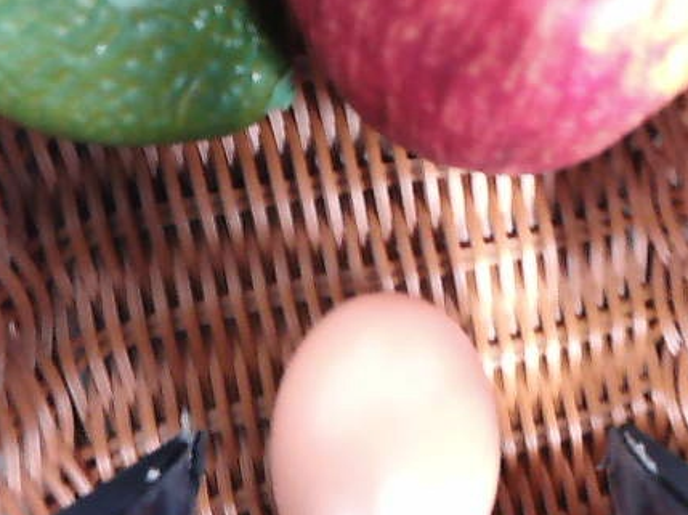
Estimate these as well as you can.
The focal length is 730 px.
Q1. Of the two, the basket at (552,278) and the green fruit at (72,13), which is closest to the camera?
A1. The green fruit

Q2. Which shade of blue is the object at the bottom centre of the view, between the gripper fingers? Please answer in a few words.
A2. It is not blue; it is pale pinkish-brown.

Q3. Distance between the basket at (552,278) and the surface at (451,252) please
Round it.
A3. About 1 inch

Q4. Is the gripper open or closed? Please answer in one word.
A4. Open

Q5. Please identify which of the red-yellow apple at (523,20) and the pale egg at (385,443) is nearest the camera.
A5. The red-yellow apple

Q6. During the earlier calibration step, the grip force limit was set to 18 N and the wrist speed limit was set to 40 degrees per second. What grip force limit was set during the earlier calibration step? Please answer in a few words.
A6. 18 N

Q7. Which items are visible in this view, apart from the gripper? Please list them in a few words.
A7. Egg, red fruit, green fruit, woven wicker

